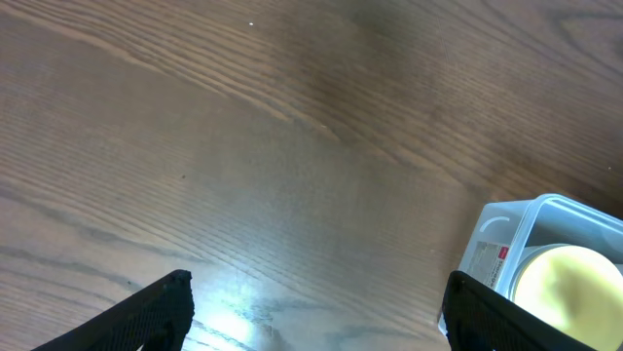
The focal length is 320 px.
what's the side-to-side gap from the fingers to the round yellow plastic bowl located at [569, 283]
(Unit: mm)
My estimate is 258 mm right.

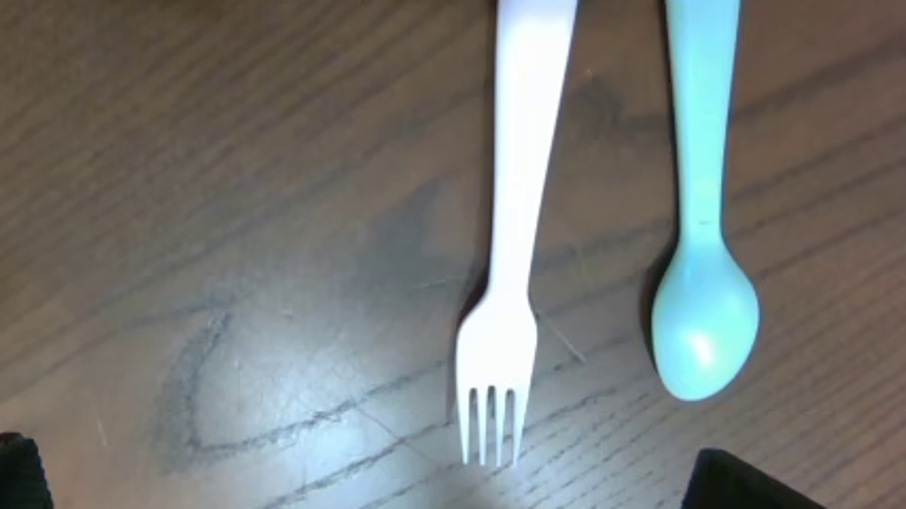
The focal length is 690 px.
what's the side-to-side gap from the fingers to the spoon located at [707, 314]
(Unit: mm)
My estimate is 108 mm right.

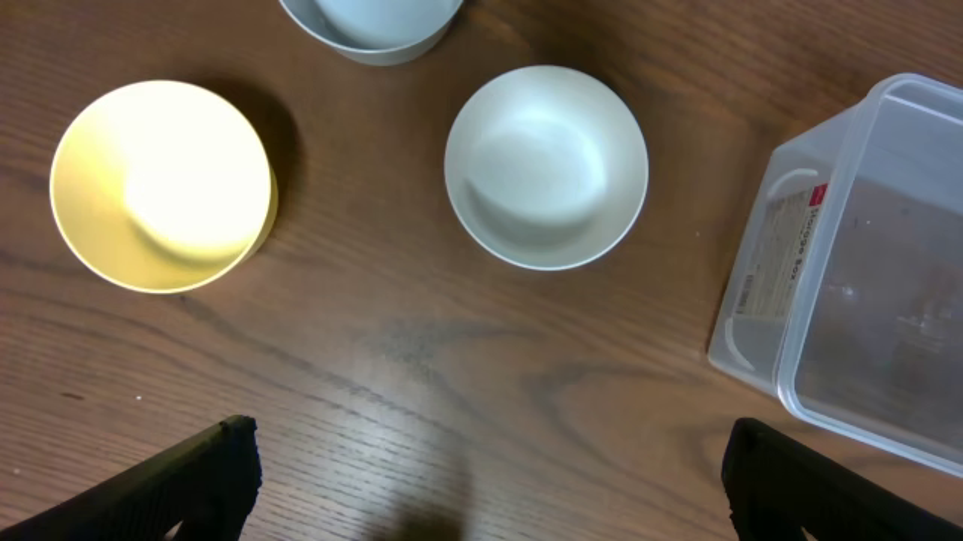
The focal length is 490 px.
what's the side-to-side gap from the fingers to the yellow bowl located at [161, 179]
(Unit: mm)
My estimate is 207 mm left.

